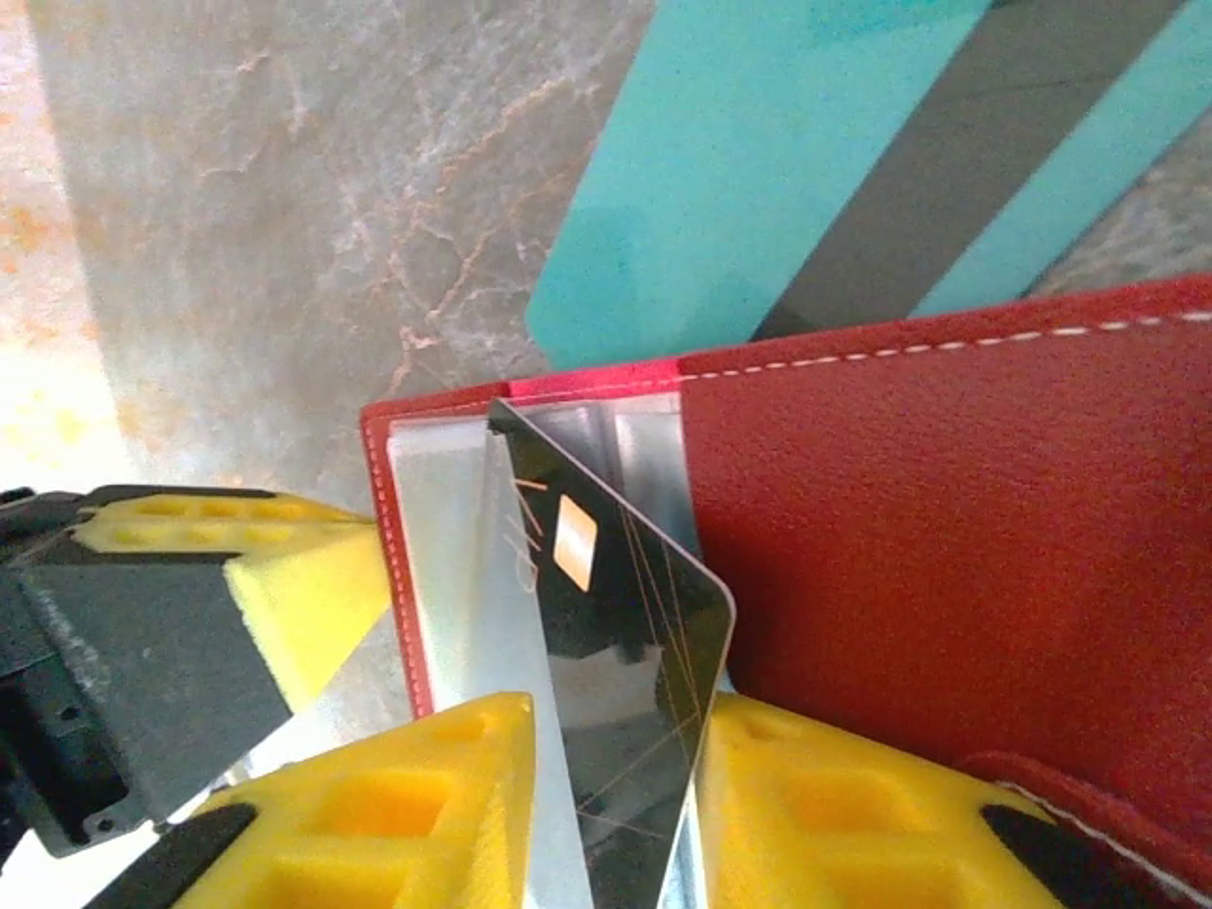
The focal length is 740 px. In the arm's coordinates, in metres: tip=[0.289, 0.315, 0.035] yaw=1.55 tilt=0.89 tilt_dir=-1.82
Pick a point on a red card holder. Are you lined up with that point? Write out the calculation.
Red card holder: at (953, 510)
Spot straight below the gripper: (623, 723)
Offset right in the image ≈ 0.033 m
Offset up in the image ≈ 0.035 m
Image right, in the arm's axes = (cos(yaw), sin(yaw)) = (cos(1.55), sin(1.55)) = (0.021, 1.000)
Image up, in the arm's axes = (-sin(yaw), cos(yaw)) = (-1.000, 0.021)
Move = offset right · image right + offset up · image up = 0.033 · (0.021, 1.000) + 0.035 · (-1.000, 0.021) = (-0.034, 0.034) m
Goal = tip + move = (0.289, 0.315) + (-0.034, 0.034) = (0.255, 0.349) m
Length of the move = √((-0.034)² + 0.034²) = 0.048 m
Lined up (within 0.02 m)? 0.048 ≥ 0.02, so no
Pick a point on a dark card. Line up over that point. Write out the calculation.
Dark card: at (637, 620)
Spot straight below the gripper: (623, 723)
Offset right in the image ≈ 0.002 m
Offset up in the image ≈ 0.014 m
Image right, in the arm's axes = (cos(yaw), sin(yaw)) = (cos(1.55), sin(1.55)) = (0.021, 1.000)
Image up, in the arm's axes = (-sin(yaw), cos(yaw)) = (-1.000, 0.021)
Move = offset right · image right + offset up · image up = 0.002 · (0.021, 1.000) + 0.014 · (-1.000, 0.021) = (-0.014, 0.002) m
Goal = tip + move = (0.289, 0.315) + (-0.014, 0.002) = (0.275, 0.317) m
Length of the move = √((-0.014)² + 0.002²) = 0.014 m
Already lined up (within 0.02 m)? 0.014 < 0.02, so yes
